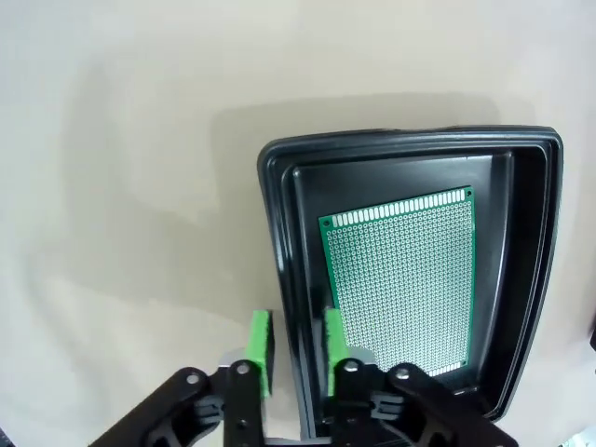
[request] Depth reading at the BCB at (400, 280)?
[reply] about 0.168 m
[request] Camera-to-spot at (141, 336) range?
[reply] about 0.173 m
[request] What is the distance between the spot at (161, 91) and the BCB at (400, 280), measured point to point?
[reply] about 0.148 m
